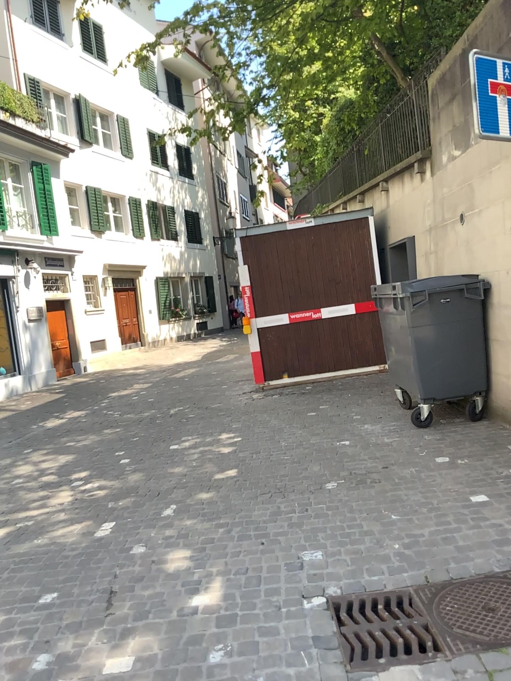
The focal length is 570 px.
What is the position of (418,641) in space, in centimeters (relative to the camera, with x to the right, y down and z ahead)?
(62, 117, 219)

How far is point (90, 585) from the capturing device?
2.95 meters

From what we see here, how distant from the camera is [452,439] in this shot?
4.60 metres

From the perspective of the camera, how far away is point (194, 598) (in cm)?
268

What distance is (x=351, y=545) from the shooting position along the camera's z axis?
9.98 feet

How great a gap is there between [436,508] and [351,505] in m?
0.52

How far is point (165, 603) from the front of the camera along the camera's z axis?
267cm

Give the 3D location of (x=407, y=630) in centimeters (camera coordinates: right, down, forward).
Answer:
(60, 117, 227)

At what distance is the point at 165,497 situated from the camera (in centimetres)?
419

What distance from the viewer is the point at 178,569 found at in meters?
3.00

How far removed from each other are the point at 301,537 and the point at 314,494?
644 mm

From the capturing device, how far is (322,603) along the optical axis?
252 centimetres

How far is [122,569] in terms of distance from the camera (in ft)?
10.1

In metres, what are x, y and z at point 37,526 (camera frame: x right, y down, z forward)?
(-1.52, 1.30, 3.93)

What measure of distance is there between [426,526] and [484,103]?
107 inches
